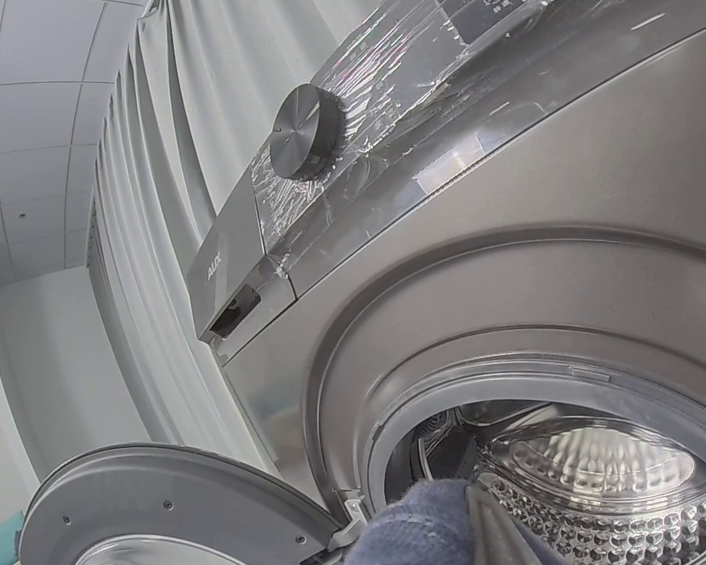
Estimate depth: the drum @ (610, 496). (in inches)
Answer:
14.0 in, roughly.
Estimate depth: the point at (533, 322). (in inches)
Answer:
6.2 in, roughly.
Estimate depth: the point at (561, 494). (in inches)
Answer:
16.2 in, roughly.
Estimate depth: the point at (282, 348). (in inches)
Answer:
11.8 in, roughly.
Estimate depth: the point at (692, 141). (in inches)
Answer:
3.4 in, roughly.
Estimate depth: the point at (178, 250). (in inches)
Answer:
54.8 in, roughly.
